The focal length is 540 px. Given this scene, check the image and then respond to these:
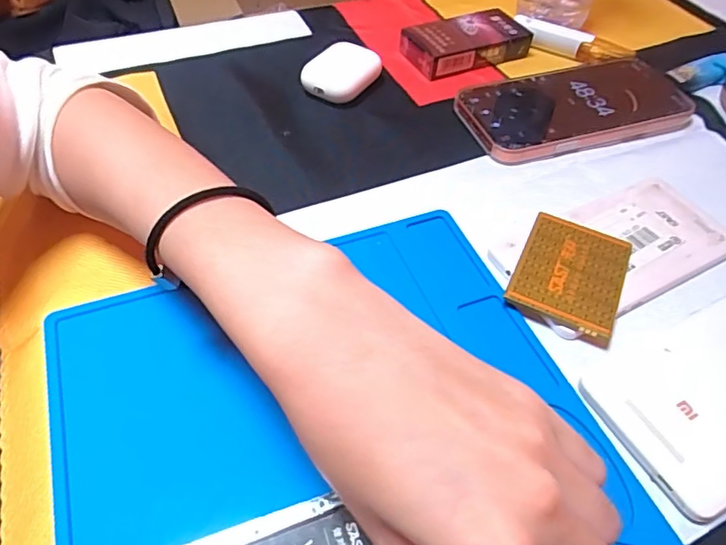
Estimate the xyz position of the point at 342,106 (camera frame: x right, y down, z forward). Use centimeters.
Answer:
(-1.5, -12.5, 40.9)

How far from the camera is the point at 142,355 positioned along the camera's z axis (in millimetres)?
267

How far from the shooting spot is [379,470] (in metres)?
0.15

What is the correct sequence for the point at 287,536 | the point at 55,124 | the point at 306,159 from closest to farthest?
the point at 287,536
the point at 55,124
the point at 306,159

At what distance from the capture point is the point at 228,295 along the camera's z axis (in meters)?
0.18

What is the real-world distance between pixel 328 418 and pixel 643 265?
0.754 ft

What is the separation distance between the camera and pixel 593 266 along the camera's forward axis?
0.30 m

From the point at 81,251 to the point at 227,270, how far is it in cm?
16.9

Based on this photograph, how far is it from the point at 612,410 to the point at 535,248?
9.7 cm

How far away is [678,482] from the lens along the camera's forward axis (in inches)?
9.04

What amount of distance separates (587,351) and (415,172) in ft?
0.51

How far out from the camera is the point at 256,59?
1.475 feet

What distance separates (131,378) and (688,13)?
1.923 feet

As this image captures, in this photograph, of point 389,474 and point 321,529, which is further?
point 321,529

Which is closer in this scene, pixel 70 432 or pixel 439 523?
pixel 439 523

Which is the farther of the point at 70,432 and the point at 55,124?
the point at 55,124

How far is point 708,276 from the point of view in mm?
313

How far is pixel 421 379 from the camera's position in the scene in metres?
0.17

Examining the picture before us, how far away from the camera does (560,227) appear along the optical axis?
320mm

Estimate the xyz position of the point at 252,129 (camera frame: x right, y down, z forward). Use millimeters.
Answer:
(-77, -100, 381)

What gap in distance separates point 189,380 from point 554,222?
223 millimetres

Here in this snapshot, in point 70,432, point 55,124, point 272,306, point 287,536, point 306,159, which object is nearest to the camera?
point 272,306

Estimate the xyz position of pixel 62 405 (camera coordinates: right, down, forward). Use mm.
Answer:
(-136, 60, 247)
